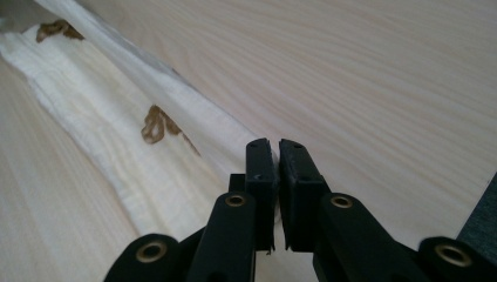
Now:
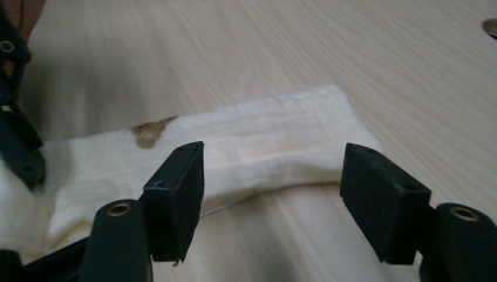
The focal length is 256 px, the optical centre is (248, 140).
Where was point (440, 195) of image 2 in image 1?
[287, 62]
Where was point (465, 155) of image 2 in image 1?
[304, 35]
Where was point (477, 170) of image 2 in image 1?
[312, 41]
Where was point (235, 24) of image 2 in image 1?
out of view
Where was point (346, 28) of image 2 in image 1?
out of view
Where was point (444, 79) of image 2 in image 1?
out of view
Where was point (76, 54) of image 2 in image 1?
out of view
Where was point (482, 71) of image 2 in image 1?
out of view
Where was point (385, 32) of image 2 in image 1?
out of view
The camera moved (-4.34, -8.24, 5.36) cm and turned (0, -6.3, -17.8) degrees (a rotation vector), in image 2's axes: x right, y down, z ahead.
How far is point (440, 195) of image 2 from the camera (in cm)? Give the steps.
Same point in image 1: (287, 62)
Lens distortion: small
Without the rotation = (287, 62) rotated by (0, 6.3, 17.8) degrees = (339, 80)
Shift in y = 80 - 195 = -115 px
Pixels from centre = 80 - 140 = -60 px
Depth = (focal length * move down - pixels from centre * move ahead) / shift = (256 * (-8.24) - (-60) * 5.36) / (-115) = (-2109.44 - (-321.6)) / (-115) = -1787.84 / (-115) = 15.5 cm
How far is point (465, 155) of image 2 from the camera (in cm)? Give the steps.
Same point in image 1: (304, 35)
Lens distortion: small
Without the rotation = (304, 35) rotated by (0, 6.3, 17.8) degrees = (365, 58)
Shift in x = 365 - 465 = -100 px
Pixels from centre = 365 - 248 = 117 px
Depth = (focal length * move right - pixels from centre * move ahead) / shift = (256 * (-4.34) - 117 * 5.36) / (-100) = (-1111.04 - 627.12) / (-100) = -1738.16 / (-100) = 17.4 cm
